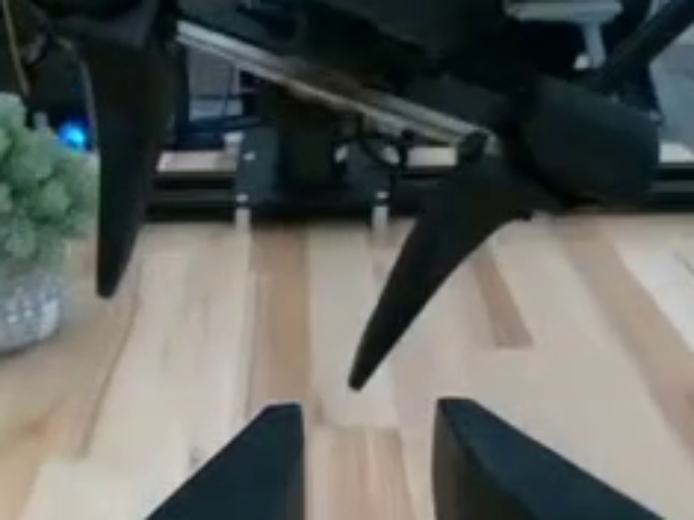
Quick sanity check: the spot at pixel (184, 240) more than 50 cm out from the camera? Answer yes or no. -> Yes
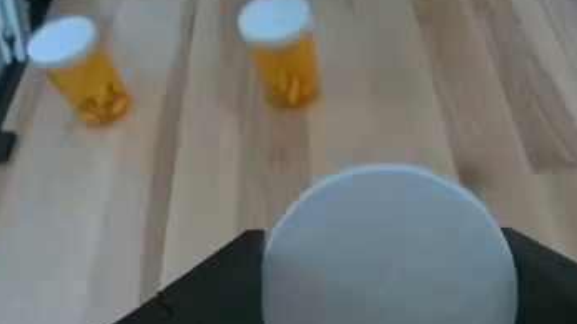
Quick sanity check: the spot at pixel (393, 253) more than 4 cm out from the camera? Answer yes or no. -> Yes
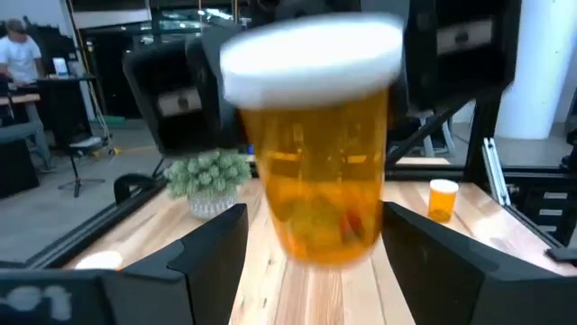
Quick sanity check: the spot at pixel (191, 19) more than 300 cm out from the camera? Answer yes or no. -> Yes
